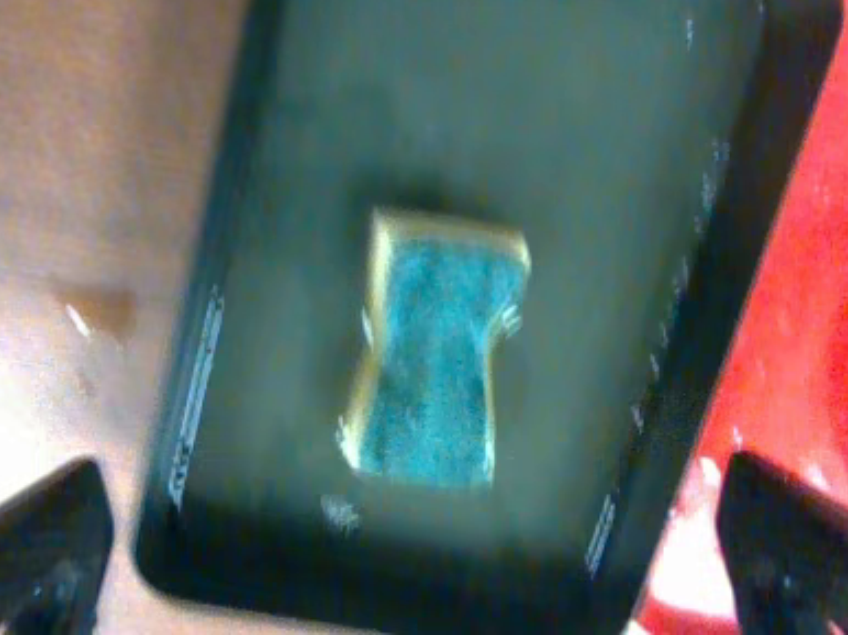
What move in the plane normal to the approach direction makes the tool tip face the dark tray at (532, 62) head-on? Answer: right: 4.2 cm, up: 1.5 cm
